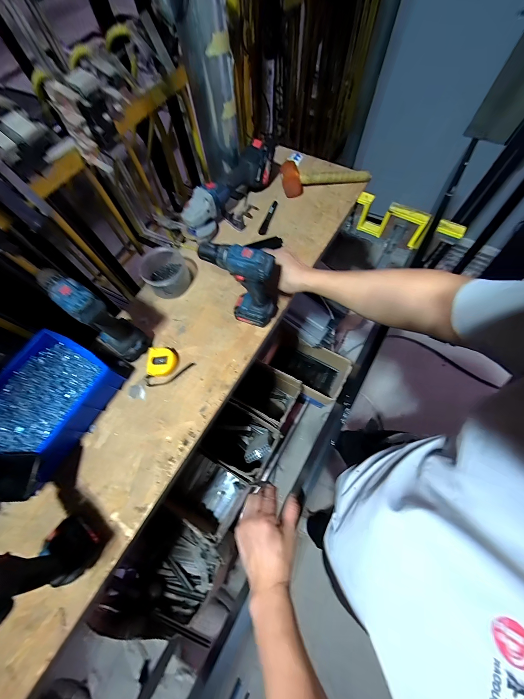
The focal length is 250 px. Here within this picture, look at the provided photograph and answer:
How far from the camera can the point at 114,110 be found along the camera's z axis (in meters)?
0.60

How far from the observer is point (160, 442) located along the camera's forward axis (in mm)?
541

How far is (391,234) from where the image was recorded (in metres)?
0.86

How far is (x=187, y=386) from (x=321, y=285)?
14.57 inches

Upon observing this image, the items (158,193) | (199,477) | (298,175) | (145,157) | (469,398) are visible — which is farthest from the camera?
(158,193)

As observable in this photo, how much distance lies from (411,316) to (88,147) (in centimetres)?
78.0

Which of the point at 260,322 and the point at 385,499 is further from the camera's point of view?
the point at 260,322

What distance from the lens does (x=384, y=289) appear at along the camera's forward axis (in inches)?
16.58

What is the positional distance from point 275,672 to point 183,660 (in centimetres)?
96.2

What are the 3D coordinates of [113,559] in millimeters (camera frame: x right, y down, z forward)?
(-274, 389, 466)

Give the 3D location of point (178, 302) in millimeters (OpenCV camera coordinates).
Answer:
(-227, -127, 684)

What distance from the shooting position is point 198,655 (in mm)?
896

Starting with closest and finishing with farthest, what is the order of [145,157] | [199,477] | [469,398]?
[199,477] < [469,398] < [145,157]

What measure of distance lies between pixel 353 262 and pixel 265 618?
1892 millimetres

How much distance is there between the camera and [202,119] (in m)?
0.72

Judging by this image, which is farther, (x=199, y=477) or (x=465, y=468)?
(x=199, y=477)

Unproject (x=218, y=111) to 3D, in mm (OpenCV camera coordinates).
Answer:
(-120, -659, 699)

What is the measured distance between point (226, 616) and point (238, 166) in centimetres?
172.2

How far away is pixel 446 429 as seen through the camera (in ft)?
4.57

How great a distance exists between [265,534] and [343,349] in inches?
52.23

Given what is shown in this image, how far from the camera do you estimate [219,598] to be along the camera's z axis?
1.12 metres

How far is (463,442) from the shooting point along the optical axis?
27.8cm

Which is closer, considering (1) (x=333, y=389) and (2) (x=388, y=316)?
(2) (x=388, y=316)
